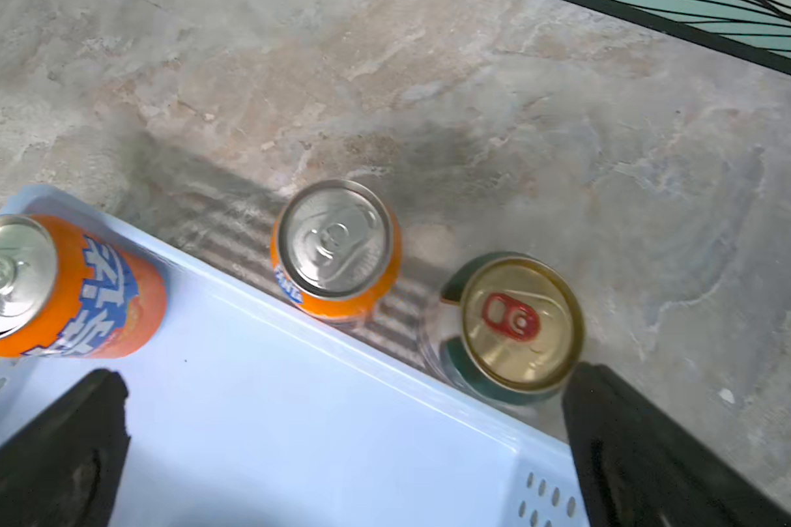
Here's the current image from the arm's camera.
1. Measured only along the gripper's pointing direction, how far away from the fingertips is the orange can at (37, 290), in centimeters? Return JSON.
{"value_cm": 9.6}
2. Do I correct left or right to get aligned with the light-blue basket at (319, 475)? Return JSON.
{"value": "left"}
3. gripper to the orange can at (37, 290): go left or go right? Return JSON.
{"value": "left"}
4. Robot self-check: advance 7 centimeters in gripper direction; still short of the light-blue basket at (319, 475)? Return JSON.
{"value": true}
